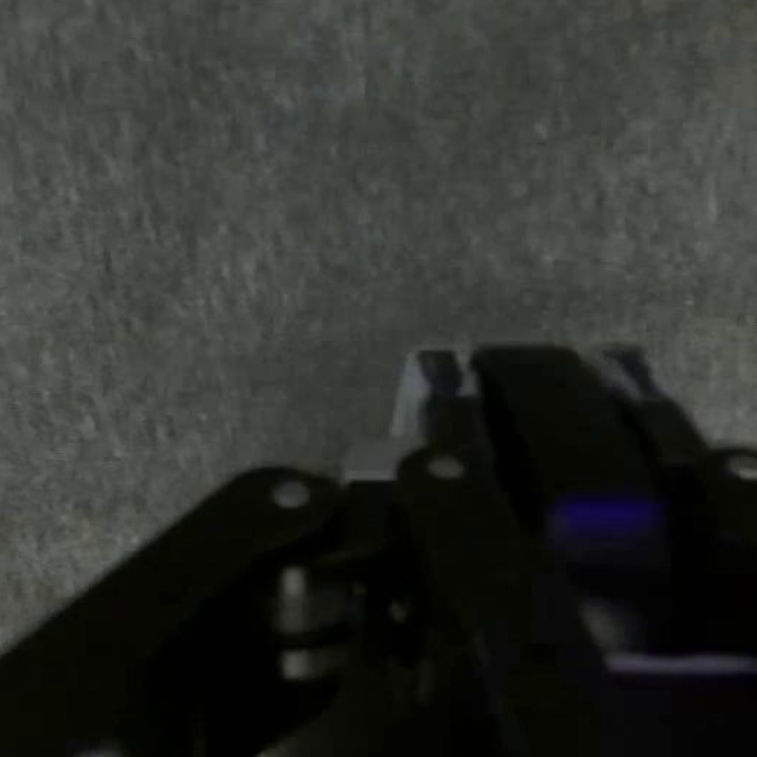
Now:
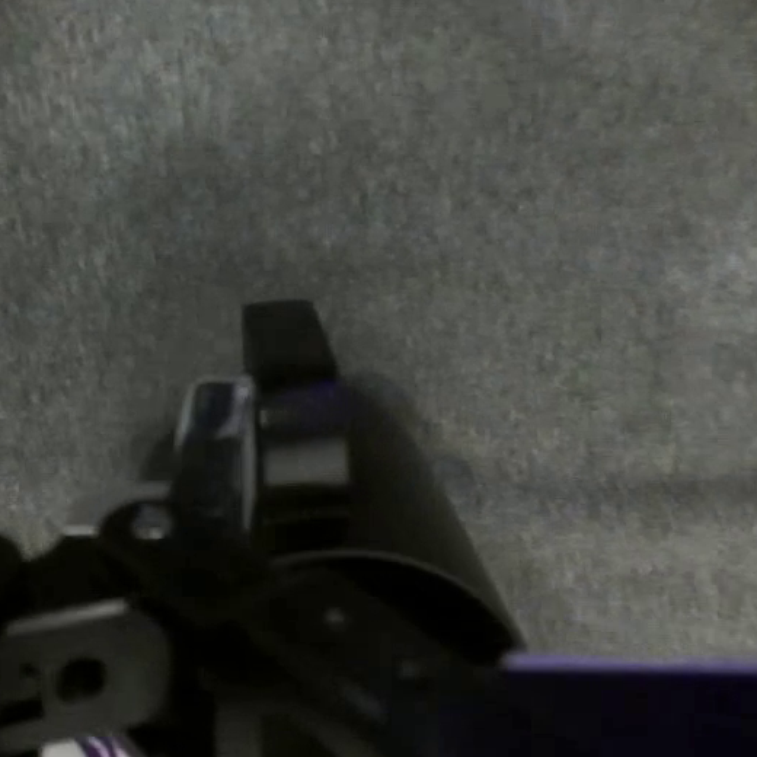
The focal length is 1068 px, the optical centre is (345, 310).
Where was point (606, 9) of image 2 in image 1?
out of view
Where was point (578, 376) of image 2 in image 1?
out of view
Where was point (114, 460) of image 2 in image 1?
hidden
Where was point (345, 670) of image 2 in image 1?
on the gripper
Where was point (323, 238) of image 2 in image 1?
[541, 249]
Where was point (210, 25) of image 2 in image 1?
out of view
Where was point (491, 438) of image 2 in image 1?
hidden
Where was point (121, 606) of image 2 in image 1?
on the gripper
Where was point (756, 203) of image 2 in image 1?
out of view
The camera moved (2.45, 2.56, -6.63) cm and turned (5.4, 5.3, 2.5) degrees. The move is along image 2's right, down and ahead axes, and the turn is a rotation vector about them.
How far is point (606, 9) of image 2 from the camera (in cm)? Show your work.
In image 1: out of view, so can't triangulate
Depth by eye ~ 27.1 cm
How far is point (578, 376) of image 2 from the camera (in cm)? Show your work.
In image 1: out of view, so can't triangulate
Depth by eye ~ 29.9 cm
